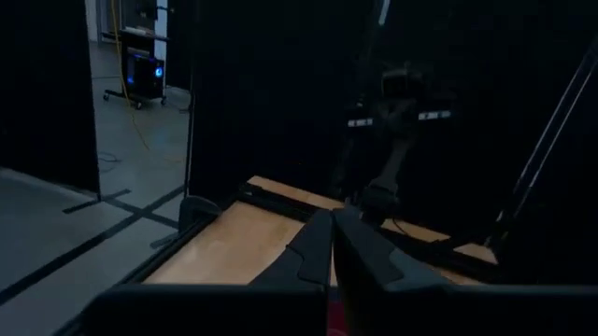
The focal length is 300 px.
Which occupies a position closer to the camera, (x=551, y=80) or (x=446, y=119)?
(x=446, y=119)

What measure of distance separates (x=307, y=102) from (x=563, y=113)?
107.1 cm

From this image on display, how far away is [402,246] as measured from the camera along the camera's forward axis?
0.778 meters

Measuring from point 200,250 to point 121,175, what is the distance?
2.260 meters

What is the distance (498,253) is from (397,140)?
54.8cm

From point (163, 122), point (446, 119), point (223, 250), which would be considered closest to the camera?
point (446, 119)

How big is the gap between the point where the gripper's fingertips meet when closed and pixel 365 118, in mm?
473

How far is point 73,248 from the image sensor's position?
165.7 cm

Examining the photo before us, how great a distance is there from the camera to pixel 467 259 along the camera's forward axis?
790 millimetres

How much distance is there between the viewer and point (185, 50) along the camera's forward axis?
4.030 metres

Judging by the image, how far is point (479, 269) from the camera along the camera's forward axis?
76.0 cm

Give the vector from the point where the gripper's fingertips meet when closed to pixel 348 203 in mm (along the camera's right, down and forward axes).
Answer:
(135, 82, 830)

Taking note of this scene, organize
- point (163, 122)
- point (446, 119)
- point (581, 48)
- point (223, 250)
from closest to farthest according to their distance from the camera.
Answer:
point (446, 119) → point (223, 250) → point (581, 48) → point (163, 122)

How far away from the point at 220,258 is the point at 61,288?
1289mm

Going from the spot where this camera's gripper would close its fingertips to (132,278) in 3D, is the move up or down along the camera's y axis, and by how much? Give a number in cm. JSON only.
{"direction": "down", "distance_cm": 16.5}

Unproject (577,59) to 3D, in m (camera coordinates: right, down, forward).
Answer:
(1.092, -0.440, 1.182)

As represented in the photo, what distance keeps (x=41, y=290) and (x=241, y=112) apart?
1.233 metres

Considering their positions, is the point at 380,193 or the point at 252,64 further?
the point at 252,64

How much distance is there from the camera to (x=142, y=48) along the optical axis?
154.20 inches

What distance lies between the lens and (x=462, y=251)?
0.821m

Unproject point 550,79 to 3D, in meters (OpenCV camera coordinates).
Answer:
(1.022, -0.372, 1.225)

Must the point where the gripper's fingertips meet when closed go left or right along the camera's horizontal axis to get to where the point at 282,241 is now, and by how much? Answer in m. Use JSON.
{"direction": "left", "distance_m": 0.055}

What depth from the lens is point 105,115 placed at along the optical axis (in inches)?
144.72

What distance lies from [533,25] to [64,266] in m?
2.397

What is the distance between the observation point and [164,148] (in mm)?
3189

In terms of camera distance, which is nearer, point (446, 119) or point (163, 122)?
point (446, 119)

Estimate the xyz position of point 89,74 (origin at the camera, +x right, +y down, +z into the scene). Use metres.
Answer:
(-1.281, -0.583, 1.807)
